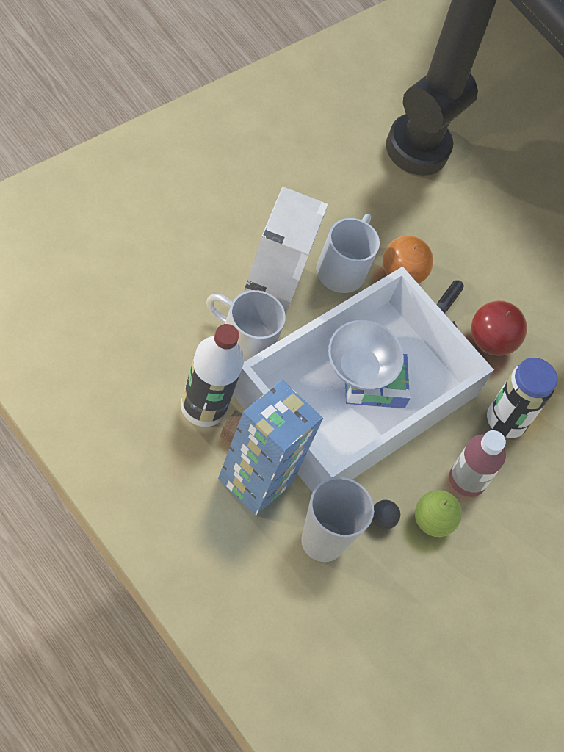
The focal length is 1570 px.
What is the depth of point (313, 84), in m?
2.472
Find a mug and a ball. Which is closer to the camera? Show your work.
Mug: pixel (347, 254), depth ≈ 232.1 cm
Ball: pixel (385, 514), depth ≈ 208.6 cm
Compare the depths: 208.6 < 232.1
Closer to the camera: ball
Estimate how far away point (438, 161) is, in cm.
240.4
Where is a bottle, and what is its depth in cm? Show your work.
Position in the image: (213, 377)
Edge pixels: (191, 367), (236, 382)
Size in pixels = √((236 − 191)² + (382 − 367)²) = 47 px
Physical size ≈ 6.2 cm
Distance = focal length × physical size ÷ size in pixels = 1570 × 6.2 ÷ 47 = 207.1 cm
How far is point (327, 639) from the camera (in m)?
2.024
